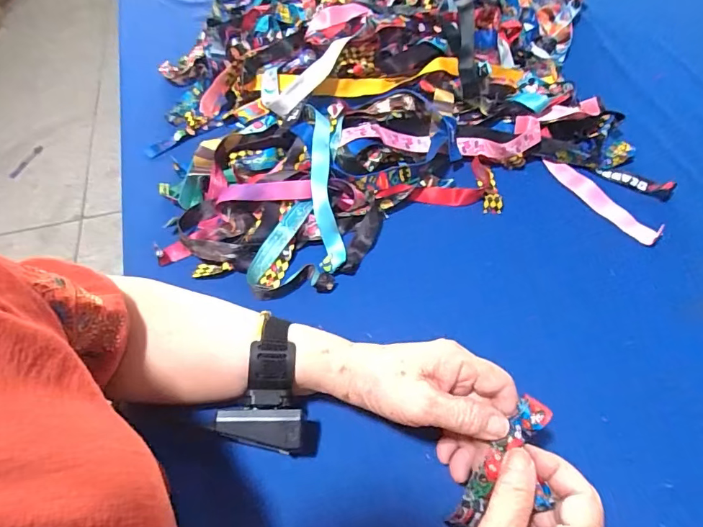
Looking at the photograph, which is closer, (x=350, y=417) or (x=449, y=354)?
(x=449, y=354)

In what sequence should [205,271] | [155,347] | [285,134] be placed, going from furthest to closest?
[285,134], [205,271], [155,347]

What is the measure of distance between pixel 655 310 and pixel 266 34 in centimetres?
59.6

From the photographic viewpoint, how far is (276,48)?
0.57 metres

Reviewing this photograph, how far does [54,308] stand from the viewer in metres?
0.29

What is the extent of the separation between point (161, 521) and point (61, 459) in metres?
0.07

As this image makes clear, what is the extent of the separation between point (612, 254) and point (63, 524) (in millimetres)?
522

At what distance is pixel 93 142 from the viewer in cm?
185.2

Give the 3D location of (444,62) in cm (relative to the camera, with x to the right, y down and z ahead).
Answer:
(11.9, -25.8, 55.5)

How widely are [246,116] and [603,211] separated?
460 millimetres

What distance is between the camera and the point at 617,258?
478mm

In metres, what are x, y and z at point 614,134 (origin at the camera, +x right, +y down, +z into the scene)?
(0.347, -0.169, 0.570)

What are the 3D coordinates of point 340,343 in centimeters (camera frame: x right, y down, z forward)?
(-0.9, 6.5, 35.2)

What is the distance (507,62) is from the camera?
61.8 cm

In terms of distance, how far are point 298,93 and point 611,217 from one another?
396 millimetres

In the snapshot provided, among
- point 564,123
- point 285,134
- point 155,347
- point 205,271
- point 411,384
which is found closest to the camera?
point 411,384

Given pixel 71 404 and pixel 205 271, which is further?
pixel 205 271

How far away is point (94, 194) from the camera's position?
5.325 ft

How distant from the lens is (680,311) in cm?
44.2

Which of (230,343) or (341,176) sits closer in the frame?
(230,343)

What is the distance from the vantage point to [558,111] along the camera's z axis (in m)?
0.55

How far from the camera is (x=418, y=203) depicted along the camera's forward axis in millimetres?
509

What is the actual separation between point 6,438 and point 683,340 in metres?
0.53
